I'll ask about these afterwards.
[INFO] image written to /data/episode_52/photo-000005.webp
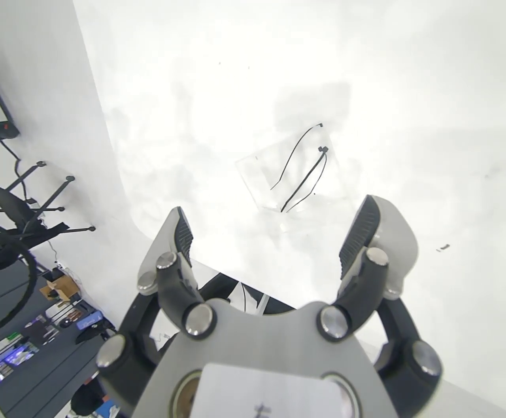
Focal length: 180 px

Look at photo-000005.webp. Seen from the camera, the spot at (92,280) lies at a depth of 2.8 metres.
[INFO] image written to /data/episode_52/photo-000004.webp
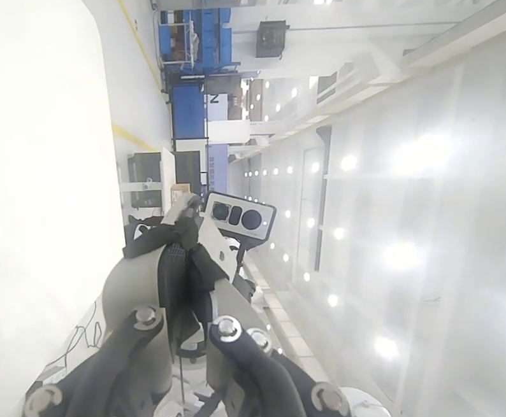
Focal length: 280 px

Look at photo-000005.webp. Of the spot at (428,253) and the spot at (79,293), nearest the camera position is the spot at (428,253).
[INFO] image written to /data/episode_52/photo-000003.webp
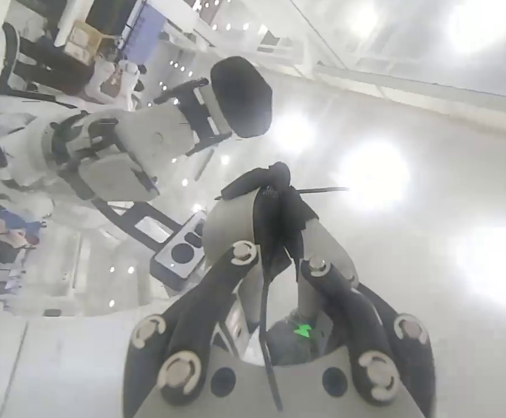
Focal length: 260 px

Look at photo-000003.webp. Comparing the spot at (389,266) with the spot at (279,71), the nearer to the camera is the spot at (389,266).
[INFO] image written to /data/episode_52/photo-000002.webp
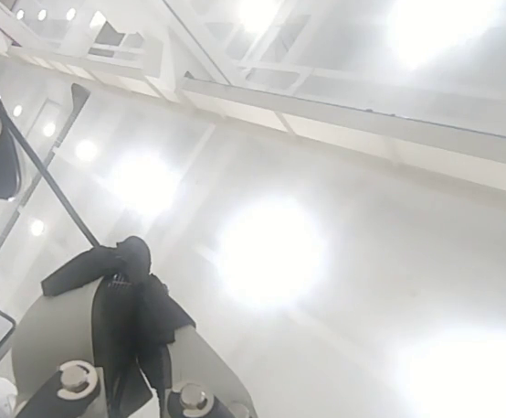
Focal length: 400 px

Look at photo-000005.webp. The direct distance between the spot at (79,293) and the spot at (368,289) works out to 5.0 metres.
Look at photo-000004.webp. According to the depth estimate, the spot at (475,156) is 4.4 metres from the camera.
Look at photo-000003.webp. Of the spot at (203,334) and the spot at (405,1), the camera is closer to the spot at (203,334).
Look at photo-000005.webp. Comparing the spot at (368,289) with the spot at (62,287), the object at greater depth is the spot at (62,287).
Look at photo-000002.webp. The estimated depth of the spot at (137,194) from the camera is 5.4 metres.
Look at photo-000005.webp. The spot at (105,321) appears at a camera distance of 3.4 metres.
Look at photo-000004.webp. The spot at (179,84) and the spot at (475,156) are 5.0 metres apart.
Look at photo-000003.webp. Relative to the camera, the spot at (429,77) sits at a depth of 3.2 metres.
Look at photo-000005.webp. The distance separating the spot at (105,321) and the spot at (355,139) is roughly 5.2 metres.
